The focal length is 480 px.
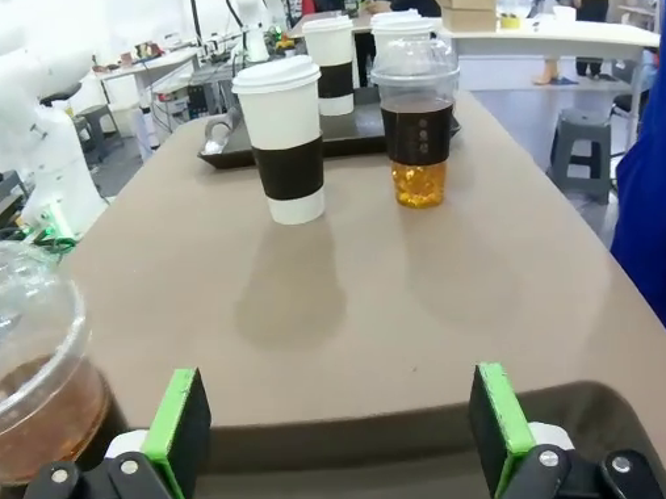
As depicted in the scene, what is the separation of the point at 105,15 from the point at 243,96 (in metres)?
2.130

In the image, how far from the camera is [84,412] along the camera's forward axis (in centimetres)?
15.9

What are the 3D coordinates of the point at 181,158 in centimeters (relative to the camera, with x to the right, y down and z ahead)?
(-25.0, -15.0, 75.1)

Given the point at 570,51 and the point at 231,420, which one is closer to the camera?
the point at 231,420

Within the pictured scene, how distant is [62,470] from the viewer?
0.085 metres

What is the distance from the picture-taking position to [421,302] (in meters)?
0.383

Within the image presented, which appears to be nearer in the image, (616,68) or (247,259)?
(247,259)

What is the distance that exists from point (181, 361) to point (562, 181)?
2282 millimetres

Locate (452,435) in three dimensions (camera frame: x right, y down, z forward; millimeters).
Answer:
(68, 107, 255)

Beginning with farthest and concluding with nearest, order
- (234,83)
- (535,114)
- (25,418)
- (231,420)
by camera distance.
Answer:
(535,114)
(234,83)
(231,420)
(25,418)

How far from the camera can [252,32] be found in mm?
2228

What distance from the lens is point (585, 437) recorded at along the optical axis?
0.244 meters

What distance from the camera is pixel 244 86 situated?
0.433 metres

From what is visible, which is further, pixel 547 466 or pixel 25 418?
pixel 25 418

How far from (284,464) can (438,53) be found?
0.382 meters

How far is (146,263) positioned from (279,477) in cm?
31.0

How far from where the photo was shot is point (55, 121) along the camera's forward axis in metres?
0.758

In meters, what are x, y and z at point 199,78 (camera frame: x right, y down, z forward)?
(-0.702, -0.889, 2.311)

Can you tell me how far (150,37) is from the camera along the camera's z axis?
88.14 inches

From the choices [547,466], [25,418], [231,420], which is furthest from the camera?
[231,420]

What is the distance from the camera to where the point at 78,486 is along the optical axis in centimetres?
8.3

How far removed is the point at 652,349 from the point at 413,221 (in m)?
0.272

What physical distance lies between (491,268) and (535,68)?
4.924 m
